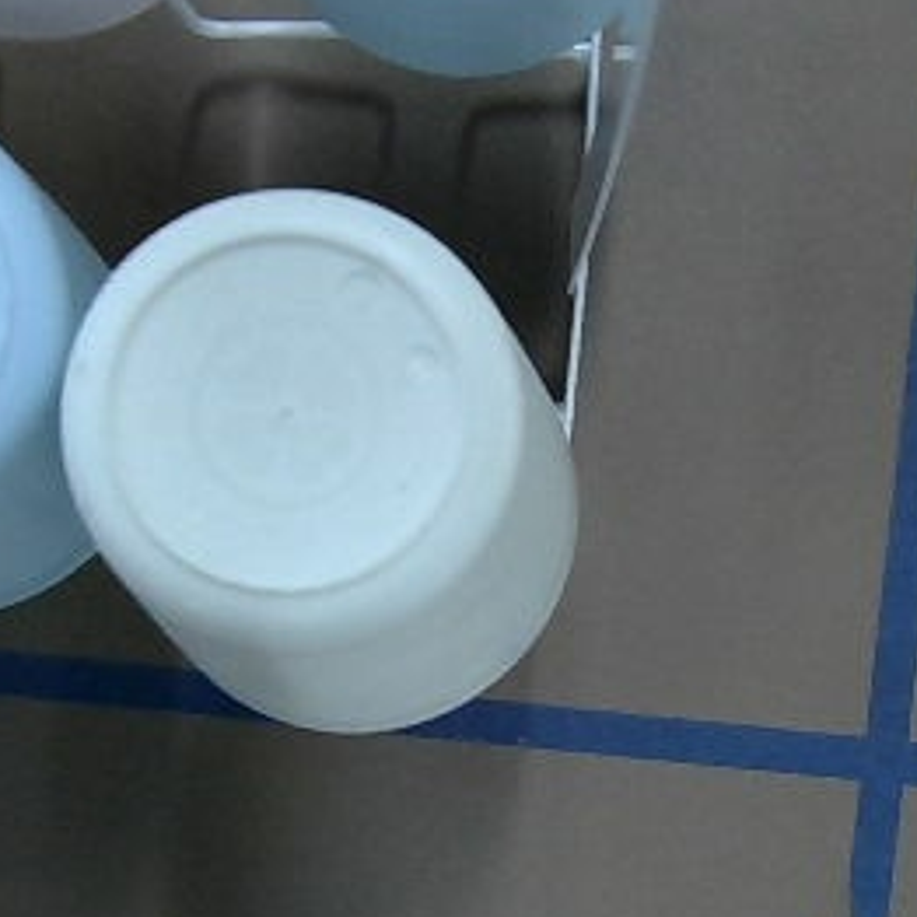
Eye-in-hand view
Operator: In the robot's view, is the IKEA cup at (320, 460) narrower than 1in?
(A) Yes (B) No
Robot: (B)
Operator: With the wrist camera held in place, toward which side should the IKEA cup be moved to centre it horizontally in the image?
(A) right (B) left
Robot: (A)
